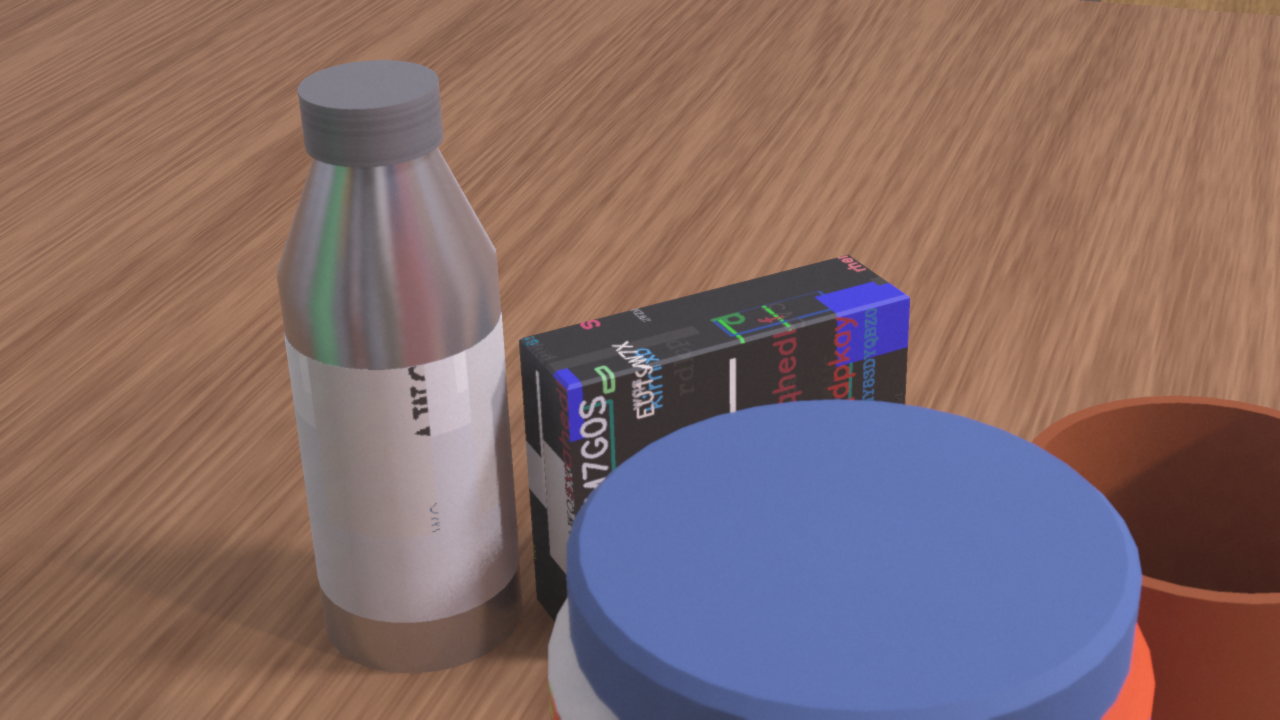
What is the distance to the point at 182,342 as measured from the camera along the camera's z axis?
1.935 ft

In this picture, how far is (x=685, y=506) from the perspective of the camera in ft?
0.88

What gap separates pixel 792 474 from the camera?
27.6 cm

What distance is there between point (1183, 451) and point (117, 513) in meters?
0.28

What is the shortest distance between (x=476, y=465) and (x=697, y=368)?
55 millimetres

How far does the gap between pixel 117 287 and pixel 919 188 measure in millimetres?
289

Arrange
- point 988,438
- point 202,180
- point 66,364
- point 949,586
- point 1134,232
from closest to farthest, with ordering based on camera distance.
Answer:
point 949,586, point 988,438, point 66,364, point 1134,232, point 202,180

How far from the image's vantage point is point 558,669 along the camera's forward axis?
26.6 cm

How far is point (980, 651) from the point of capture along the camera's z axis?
237 millimetres

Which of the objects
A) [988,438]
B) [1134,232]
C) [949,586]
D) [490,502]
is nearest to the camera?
[949,586]

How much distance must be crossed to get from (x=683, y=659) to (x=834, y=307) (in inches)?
8.13

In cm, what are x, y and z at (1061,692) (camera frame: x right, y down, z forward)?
(5.4, 4.2, 23.4)

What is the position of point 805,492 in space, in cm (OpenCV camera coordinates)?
(2.4, 2.0, 27.2)

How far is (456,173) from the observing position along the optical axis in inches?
27.77

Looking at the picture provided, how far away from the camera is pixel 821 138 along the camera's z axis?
72.6 centimetres

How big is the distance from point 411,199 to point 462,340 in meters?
0.03

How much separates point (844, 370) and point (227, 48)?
1.608 ft

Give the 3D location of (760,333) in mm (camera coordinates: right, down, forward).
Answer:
(28, -6, 424)

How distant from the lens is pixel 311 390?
16.07 inches

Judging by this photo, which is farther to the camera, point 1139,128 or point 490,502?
point 1139,128

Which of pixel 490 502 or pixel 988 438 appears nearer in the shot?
pixel 988 438

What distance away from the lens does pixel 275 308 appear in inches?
23.98
